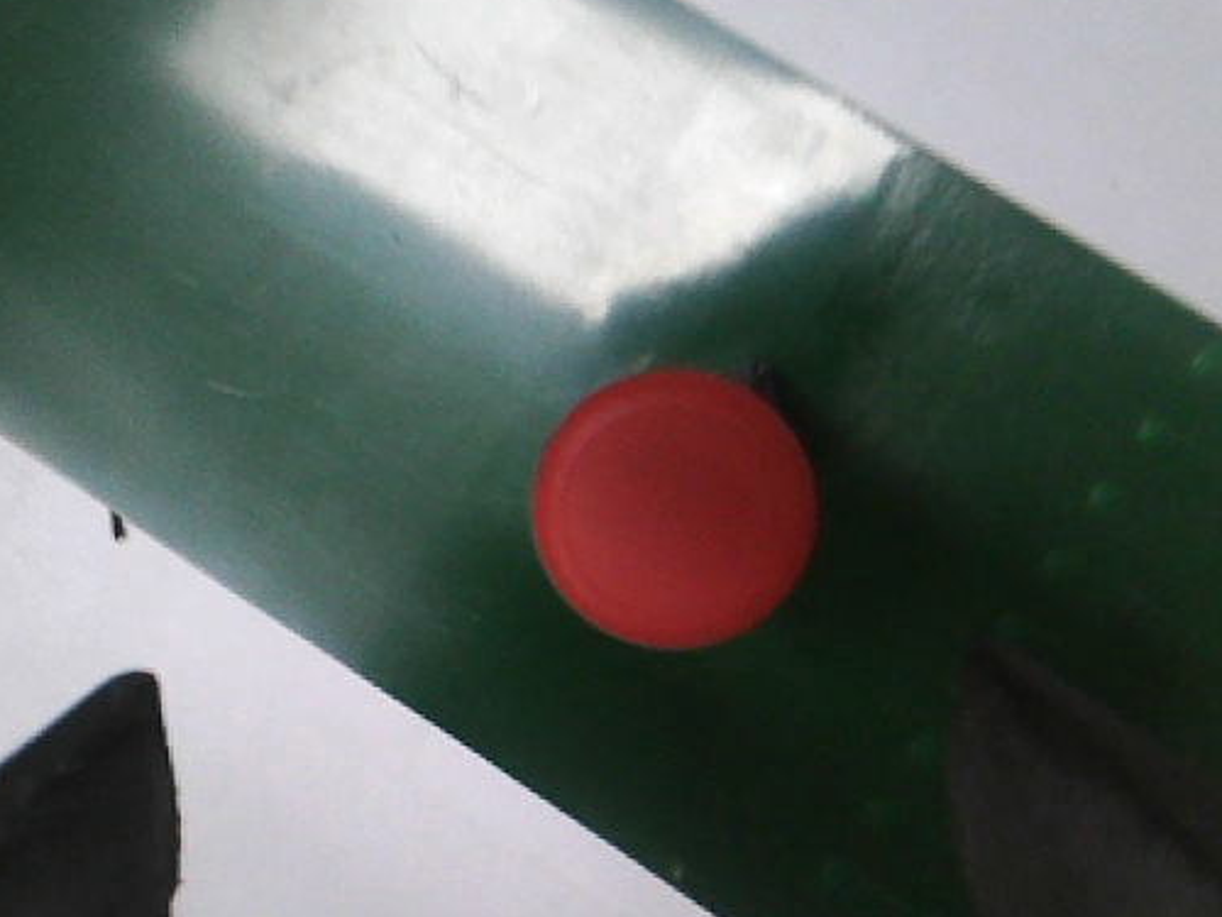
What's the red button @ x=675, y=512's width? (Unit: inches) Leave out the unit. 1.6
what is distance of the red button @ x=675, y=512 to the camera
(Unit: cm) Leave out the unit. 16.6
